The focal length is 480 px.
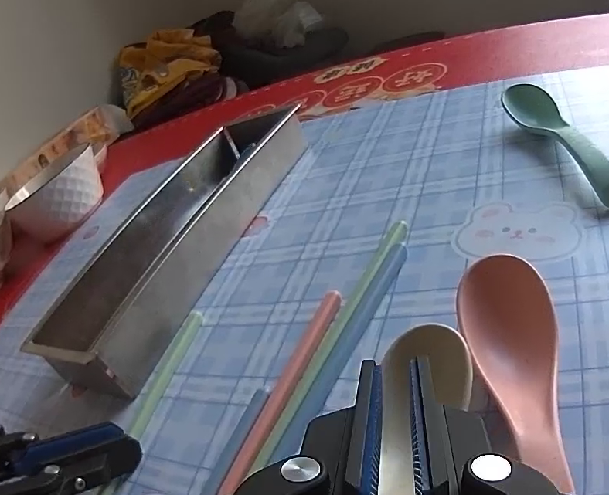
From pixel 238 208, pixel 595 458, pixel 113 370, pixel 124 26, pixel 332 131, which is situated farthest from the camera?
pixel 124 26

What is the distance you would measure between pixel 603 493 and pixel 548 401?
1.42 inches

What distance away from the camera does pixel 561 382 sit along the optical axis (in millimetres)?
147

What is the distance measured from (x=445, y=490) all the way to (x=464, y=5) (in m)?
1.314

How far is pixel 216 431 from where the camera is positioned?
20.2cm

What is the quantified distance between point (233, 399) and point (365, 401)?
133 millimetres

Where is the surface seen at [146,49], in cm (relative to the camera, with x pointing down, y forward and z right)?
(-49.2, 109.1, -41.4)

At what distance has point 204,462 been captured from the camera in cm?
19.1

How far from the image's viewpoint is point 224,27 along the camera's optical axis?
3.881 feet

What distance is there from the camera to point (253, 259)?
306 millimetres

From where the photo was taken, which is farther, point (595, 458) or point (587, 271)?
point (587, 271)

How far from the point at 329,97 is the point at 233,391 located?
1.293 feet

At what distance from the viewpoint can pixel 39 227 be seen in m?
0.536

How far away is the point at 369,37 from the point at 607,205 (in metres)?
1.217

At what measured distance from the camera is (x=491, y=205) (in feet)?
0.811

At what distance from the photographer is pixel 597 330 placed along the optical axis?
156 mm

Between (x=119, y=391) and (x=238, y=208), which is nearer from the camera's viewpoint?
(x=119, y=391)

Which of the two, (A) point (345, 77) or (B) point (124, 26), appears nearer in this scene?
(A) point (345, 77)

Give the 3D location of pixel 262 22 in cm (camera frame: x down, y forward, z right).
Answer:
(-57.2, 113.0, -12.6)

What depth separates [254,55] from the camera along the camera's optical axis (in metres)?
1.080

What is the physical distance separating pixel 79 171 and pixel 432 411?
1.847ft

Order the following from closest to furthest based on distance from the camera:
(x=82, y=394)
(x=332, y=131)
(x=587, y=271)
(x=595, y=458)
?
(x=595, y=458), (x=587, y=271), (x=82, y=394), (x=332, y=131)

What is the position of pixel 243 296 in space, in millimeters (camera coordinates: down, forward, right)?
(28, 278, -36)
